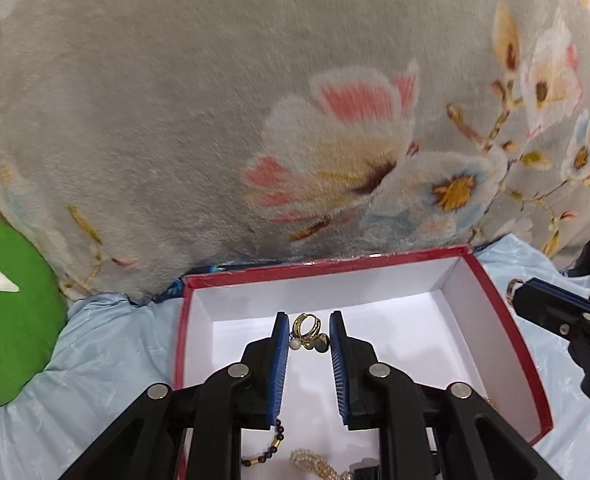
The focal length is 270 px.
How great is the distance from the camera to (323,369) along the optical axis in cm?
27.2

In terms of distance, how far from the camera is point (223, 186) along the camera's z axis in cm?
26.7

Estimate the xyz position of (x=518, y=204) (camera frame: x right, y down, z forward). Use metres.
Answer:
(0.369, -0.062, 0.331)

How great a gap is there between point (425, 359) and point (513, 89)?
33.7 centimetres

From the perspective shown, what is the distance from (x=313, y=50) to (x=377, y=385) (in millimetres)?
219

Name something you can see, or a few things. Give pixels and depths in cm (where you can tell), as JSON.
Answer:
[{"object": "dark bead bracelet", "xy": [268, 454]}, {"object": "pearl strand", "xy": [318, 467]}, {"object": "grey floral blanket", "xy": [308, 118], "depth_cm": 22.1}, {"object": "open red box", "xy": [522, 350], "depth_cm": 18.3}]

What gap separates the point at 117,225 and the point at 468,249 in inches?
16.79

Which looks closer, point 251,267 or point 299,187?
point 299,187

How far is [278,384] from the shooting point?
0.265 feet

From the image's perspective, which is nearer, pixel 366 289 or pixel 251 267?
pixel 366 289

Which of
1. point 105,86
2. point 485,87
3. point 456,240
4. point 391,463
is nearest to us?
point 391,463

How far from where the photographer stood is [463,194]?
305 mm

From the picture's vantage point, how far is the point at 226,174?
25.7 centimetres

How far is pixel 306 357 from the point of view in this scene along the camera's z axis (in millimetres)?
282

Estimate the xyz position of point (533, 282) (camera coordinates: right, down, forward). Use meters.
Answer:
(0.127, 0.022, 0.101)

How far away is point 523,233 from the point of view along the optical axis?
38.1cm

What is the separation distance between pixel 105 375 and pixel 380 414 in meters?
0.361

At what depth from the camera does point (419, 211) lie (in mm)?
326
